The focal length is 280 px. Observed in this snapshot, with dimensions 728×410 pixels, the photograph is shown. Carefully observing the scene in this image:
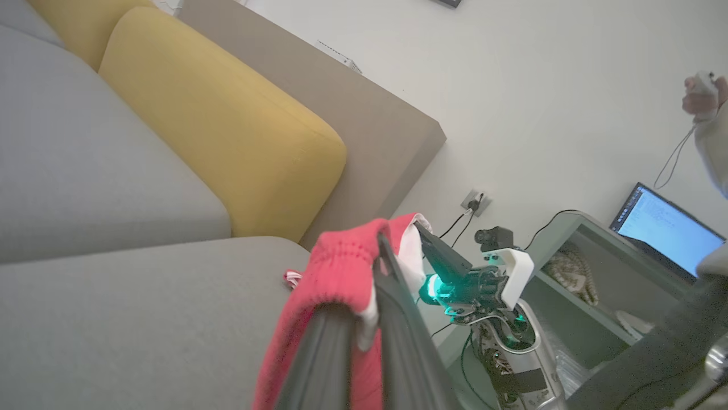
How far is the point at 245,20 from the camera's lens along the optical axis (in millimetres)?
1100

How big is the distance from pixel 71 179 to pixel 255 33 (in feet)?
2.856

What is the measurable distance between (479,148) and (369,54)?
1.981ft

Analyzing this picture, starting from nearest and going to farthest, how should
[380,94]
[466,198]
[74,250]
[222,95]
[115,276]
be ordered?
[115,276], [74,250], [222,95], [380,94], [466,198]

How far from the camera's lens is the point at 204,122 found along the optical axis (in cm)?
81.8

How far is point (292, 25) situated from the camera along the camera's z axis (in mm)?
1272

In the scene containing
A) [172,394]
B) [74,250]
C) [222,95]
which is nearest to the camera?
[172,394]

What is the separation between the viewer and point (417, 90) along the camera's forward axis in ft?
3.646

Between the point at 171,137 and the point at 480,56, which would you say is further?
the point at 480,56

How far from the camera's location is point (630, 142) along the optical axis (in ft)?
2.925

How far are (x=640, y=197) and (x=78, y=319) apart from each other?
1360mm

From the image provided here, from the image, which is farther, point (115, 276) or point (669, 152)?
point (669, 152)

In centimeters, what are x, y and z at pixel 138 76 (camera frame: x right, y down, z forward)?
(-76.1, -47.7, 90.9)

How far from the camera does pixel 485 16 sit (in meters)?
1.002

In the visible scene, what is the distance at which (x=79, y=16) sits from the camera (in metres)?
1.021

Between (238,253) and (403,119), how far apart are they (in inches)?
25.49

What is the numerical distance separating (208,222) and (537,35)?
1243 millimetres

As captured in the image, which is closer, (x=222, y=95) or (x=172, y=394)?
(x=172, y=394)

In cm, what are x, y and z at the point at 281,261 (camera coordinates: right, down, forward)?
(-19.0, 10.3, 64.9)

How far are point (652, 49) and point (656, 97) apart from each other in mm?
157

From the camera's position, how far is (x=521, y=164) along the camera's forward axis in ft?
3.316

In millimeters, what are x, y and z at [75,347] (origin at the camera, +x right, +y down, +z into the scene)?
(-314, 142, 287)

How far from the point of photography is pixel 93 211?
0.515 m
